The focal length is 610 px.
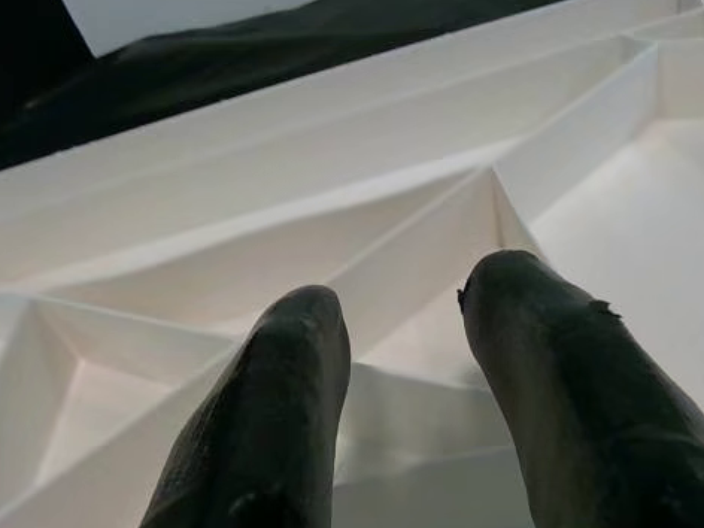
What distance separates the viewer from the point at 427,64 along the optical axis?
0.293 meters

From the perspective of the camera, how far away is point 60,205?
284 mm

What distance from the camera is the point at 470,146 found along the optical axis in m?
0.266

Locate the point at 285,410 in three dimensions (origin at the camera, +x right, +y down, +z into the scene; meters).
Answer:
(-0.007, 0.016, 0.067)

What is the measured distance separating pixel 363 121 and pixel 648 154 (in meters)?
0.118

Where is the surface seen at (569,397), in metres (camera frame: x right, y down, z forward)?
(0.024, 0.014, 0.066)

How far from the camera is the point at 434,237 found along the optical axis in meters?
0.189

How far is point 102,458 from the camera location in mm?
152

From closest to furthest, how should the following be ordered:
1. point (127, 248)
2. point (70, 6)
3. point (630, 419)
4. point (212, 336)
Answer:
point (630, 419)
point (212, 336)
point (127, 248)
point (70, 6)

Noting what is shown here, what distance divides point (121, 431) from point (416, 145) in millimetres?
171

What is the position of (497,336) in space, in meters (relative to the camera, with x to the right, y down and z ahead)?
(0.021, 0.011, 0.089)

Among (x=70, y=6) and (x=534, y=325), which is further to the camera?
(x=70, y=6)

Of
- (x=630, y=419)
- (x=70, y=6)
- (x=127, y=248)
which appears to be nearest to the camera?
(x=630, y=419)

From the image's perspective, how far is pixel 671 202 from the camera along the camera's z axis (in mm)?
213

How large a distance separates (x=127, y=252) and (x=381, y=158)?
0.425 ft

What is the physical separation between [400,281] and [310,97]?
14.9 centimetres

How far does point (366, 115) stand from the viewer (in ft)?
0.863

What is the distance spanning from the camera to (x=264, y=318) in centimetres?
8.9

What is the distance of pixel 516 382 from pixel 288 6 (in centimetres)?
60.8

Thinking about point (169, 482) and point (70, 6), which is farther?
point (70, 6)

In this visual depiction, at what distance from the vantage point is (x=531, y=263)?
9.2 centimetres

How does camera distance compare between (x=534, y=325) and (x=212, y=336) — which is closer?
(x=534, y=325)

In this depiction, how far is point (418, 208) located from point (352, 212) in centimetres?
2.2
